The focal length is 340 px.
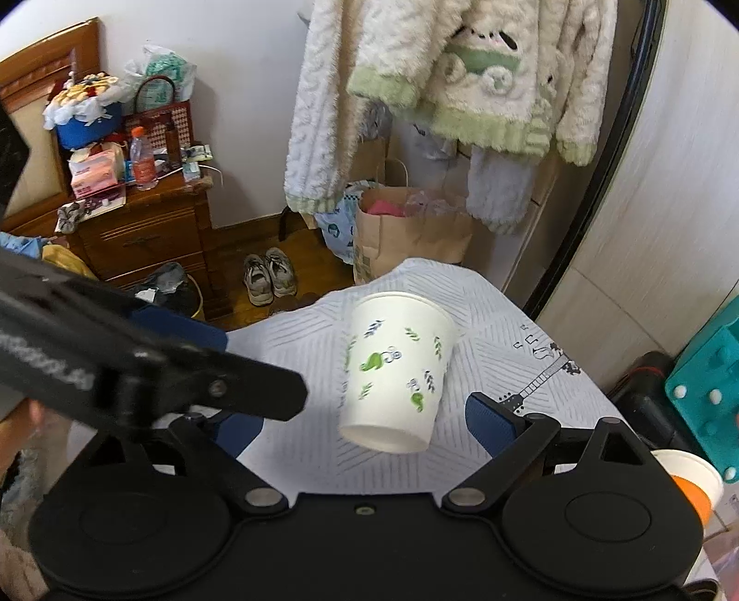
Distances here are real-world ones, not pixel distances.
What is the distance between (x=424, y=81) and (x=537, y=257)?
0.803 m

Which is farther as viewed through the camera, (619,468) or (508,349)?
(508,349)

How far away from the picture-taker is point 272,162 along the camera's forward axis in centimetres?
124.2

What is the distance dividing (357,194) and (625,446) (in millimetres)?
1042

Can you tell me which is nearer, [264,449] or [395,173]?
[264,449]

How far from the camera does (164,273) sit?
2.605 ft

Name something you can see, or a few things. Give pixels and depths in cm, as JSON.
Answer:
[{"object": "tissue pack", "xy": [94, 173], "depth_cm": 60.1}, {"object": "fluffy cream-and-green sweater", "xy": [462, 78], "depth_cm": 40.1}, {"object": "drink bottle", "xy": [142, 159], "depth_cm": 67.8}, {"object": "carved wooden nightstand", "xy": [148, 236], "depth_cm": 80.0}]

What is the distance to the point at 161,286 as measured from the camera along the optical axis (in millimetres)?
777

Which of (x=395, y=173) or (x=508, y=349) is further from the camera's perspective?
(x=395, y=173)

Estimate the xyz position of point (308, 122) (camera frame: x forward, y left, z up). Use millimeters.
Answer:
(641, 115, 418)

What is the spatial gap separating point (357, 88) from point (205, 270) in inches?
31.23

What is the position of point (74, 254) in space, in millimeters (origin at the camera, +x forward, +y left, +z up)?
(676, 788, 175)

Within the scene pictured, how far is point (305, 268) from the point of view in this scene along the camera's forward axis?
1345mm

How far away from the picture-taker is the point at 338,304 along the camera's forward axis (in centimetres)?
27.6

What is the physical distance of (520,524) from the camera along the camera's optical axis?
0.045 metres

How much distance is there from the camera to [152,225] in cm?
78.4

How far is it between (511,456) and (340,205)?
3.404 ft

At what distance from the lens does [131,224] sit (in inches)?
29.29
